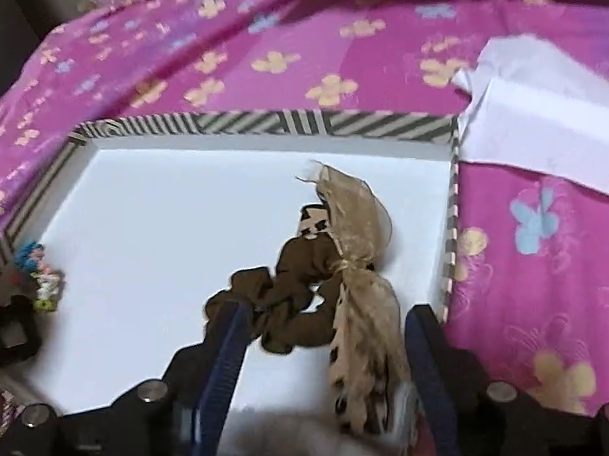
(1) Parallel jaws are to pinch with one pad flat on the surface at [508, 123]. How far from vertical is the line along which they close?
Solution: 13 degrees
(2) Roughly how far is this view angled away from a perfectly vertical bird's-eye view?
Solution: 39 degrees
